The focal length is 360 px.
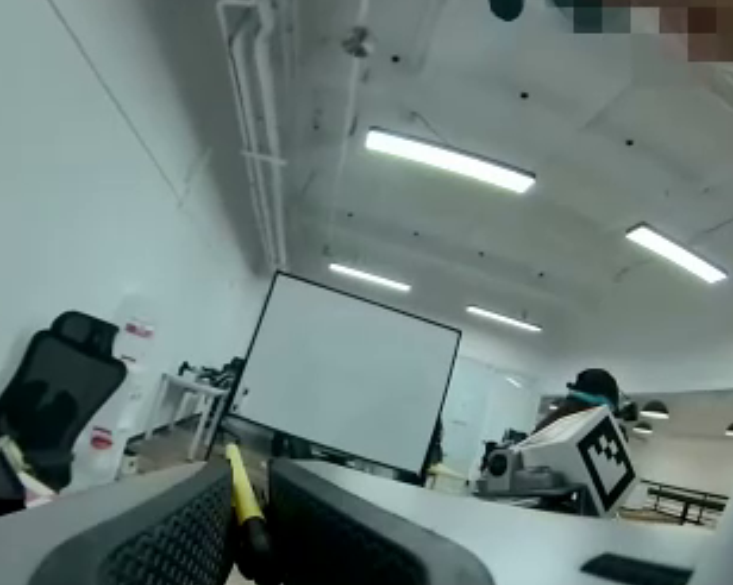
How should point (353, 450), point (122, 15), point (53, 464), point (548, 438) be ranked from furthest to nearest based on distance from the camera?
point (353, 450) → point (122, 15) → point (53, 464) → point (548, 438)

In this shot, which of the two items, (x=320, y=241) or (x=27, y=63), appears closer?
(x=27, y=63)

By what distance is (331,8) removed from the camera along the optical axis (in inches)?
88.51

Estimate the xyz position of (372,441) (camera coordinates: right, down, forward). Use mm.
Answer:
(61, 831, 2000)

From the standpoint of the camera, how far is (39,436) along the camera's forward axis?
97.2cm

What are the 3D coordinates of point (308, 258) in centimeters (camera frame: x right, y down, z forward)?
(-82.3, -50.0, 516.7)

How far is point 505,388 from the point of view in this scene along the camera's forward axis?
17.473 ft

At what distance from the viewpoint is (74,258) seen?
139.0cm

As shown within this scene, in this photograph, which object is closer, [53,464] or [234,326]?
[53,464]

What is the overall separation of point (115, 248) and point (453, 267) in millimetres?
4669

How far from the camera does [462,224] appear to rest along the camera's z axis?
4.835 metres

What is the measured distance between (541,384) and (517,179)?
3.959 metres

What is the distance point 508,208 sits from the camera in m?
4.274

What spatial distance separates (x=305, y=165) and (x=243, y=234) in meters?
1.183

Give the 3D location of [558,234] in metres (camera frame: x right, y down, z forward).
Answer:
(2.373, -0.682, 4.471)

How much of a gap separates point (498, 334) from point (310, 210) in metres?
3.323

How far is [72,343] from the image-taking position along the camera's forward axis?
1215mm

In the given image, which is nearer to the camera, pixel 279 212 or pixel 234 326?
pixel 279 212

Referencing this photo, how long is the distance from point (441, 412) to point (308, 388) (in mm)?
789

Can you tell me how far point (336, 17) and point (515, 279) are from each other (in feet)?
14.604

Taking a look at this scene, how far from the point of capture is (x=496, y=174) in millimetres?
2506

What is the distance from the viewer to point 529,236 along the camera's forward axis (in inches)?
185.40

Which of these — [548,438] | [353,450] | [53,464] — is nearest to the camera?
[548,438]
